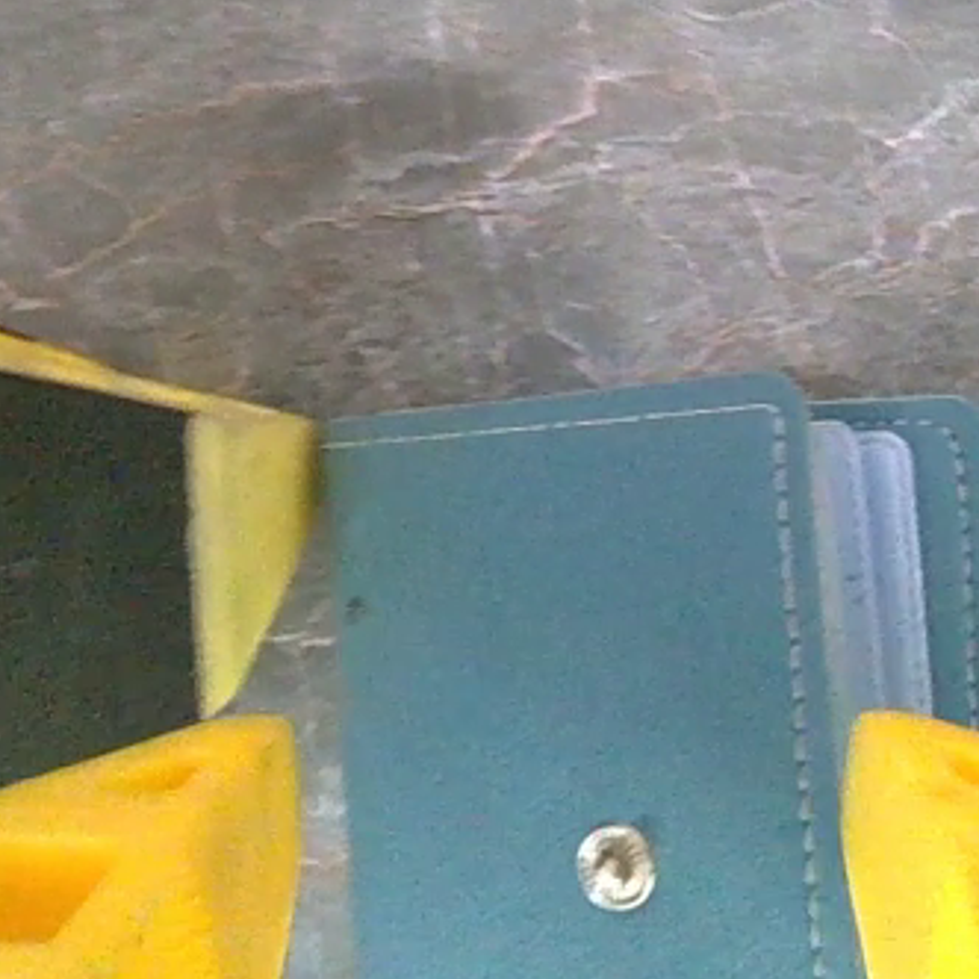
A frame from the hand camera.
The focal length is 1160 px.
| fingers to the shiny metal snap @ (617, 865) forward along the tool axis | 2 centimetres |
